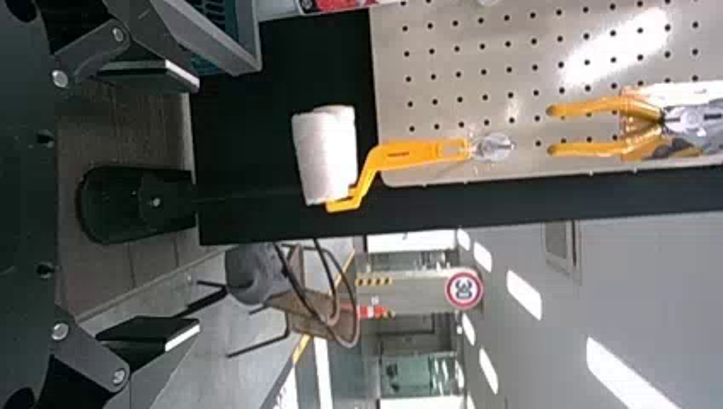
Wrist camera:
| the spot at pixel (386,84) range from camera | 43.6cm. |
| camera depth of the roller at (323,155) | 33.3cm. |
| the spot at pixel (688,203) range from camera | 45.2cm. |
| the spot at pixel (89,288)/the spot at pixel (348,258) farther from lens | The spot at pixel (348,258). |
